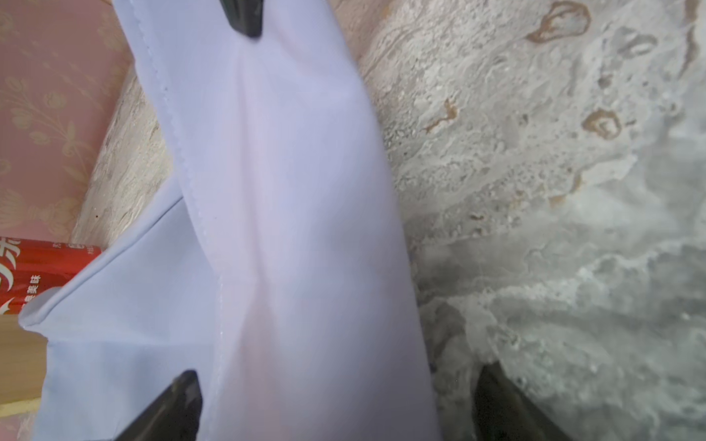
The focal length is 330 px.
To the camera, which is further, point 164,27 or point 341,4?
point 341,4

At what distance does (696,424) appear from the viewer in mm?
76

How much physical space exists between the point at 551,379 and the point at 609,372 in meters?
0.013

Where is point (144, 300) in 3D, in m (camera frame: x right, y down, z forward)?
(-0.121, 0.042, 0.192)

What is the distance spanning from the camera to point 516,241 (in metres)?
0.102

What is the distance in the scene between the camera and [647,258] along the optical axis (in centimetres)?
8.4

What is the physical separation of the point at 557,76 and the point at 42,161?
612mm

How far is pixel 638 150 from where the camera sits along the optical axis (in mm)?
87

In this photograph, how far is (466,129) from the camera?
0.117m

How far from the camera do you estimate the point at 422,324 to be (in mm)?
117

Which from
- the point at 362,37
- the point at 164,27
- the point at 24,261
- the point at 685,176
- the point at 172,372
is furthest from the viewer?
the point at 24,261

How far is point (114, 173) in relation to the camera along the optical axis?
39.7 centimetres

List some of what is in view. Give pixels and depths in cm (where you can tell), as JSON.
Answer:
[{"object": "red cola can", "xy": [6, 276], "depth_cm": 27.8}, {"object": "skirt", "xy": [295, 210]}]

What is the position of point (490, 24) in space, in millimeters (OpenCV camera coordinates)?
(49, -66, 116)

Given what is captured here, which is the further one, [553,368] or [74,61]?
[74,61]

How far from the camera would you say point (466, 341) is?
0.354ft

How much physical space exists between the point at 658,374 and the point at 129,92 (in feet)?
1.749

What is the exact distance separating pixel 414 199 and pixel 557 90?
2.16 inches
